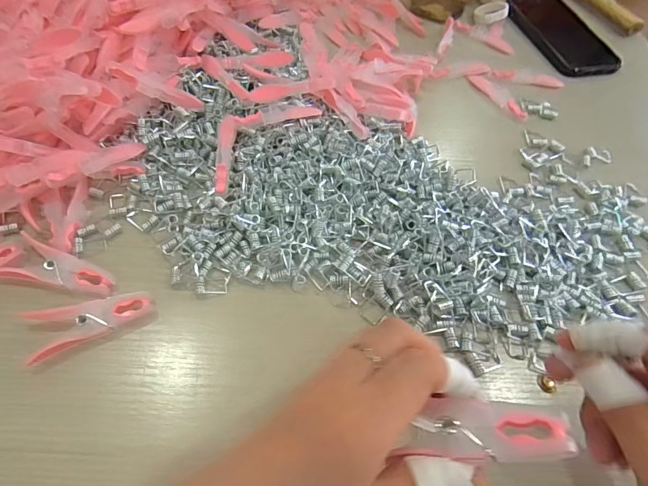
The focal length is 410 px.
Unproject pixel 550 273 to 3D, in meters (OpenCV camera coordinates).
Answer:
(0.162, 0.022, 0.314)

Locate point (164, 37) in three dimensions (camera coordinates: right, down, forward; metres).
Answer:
(-0.148, -0.191, 0.363)

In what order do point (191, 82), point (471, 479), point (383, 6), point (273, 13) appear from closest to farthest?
1. point (471, 479)
2. point (191, 82)
3. point (273, 13)
4. point (383, 6)

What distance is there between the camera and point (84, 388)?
235 mm

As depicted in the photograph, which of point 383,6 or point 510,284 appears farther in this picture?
point 383,6

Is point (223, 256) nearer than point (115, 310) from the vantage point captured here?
No

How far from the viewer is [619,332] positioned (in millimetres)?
198

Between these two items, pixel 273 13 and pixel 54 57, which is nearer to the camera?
pixel 54 57

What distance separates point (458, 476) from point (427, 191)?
9.05 inches

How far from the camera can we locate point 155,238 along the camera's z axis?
0.297 metres

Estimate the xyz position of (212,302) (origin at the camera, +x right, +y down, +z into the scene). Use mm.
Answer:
(-78, 41, 276)

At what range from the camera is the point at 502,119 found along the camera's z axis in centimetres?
42.8

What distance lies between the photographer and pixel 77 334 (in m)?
0.245

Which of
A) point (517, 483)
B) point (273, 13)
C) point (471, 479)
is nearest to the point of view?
point (471, 479)

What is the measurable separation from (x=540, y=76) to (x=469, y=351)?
340mm

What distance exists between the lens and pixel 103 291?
0.264m

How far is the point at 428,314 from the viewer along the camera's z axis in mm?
281

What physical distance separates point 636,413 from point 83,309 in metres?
0.297

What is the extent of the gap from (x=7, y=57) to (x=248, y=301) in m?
0.249

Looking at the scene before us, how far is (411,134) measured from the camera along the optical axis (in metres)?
0.384

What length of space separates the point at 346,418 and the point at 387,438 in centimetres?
1.7

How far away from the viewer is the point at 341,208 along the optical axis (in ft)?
1.053

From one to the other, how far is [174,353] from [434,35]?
0.470 m
